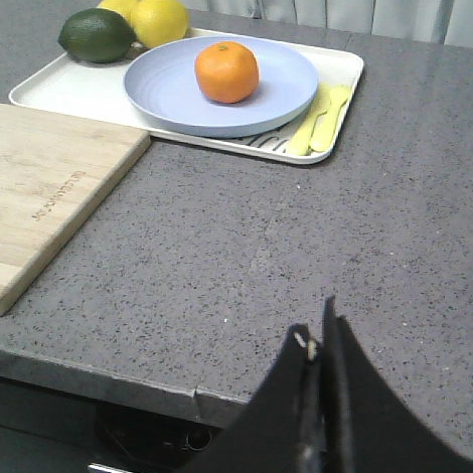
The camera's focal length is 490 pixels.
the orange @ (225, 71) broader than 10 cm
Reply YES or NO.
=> NO
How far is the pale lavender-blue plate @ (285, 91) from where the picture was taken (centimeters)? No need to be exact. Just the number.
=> 61
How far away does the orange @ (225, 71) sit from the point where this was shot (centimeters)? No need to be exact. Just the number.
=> 55
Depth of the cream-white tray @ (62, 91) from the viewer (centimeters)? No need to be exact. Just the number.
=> 60
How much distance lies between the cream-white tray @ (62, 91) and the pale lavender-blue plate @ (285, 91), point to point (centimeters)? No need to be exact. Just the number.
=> 27
